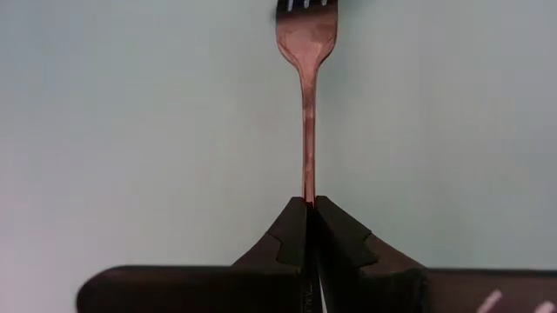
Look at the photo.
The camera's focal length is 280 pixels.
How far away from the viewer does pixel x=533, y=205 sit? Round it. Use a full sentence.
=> From where the picture was taken, pixel x=533, y=205 is about 0.12 m away.
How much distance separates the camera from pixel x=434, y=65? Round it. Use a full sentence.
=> Pixel x=434, y=65 appears at a camera distance of 0.14 m.
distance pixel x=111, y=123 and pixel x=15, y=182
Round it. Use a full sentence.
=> The distance of pixel x=111, y=123 from pixel x=15, y=182 is about 0.08 m.
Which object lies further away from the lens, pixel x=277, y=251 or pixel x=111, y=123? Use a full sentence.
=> As for pixel x=277, y=251 and pixel x=111, y=123, the farther away is pixel x=111, y=123.
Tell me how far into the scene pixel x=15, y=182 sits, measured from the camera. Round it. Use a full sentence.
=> Measured from the camera, pixel x=15, y=182 is 0.19 m away.
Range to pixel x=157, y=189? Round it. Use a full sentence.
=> The distance from the camera to pixel x=157, y=189 is 0.16 m.
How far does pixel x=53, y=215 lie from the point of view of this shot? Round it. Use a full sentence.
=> The camera sees pixel x=53, y=215 at a depth of 0.18 m.
